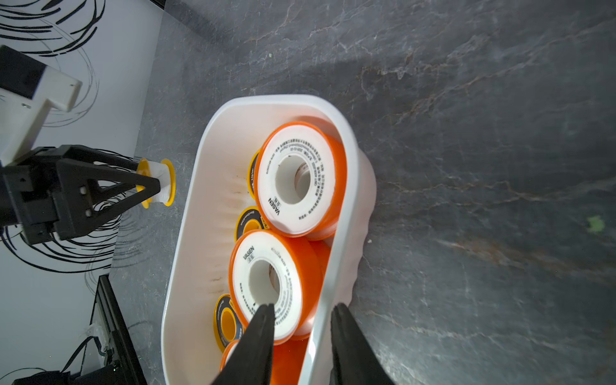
Prompt: am i left of the white storage box near <240, 126>
a. Yes
b. No
Response: b. No

Prompt: Range to the orange spool near <300, 147>?
a. 30.3 centimetres
b. 14.1 centimetres
c. 6.6 centimetres
d. 3.1 centimetres
Response: b. 14.1 centimetres

Prompt: Determine the lateral and vertical displacement of the end effector required to align it with the orange spool near <300, 147> in the gripper's own frame.
a. left by 0.2 centimetres; down by 4.8 centimetres
b. left by 0.2 centimetres; up by 4.8 centimetres
Response: b. left by 0.2 centimetres; up by 4.8 centimetres

Prompt: How far is the white storage box near <240, 126> beyond where the jaws currently end, along the gripper axis?
a. 23.5 centimetres
b. 13.5 centimetres
Response: b. 13.5 centimetres

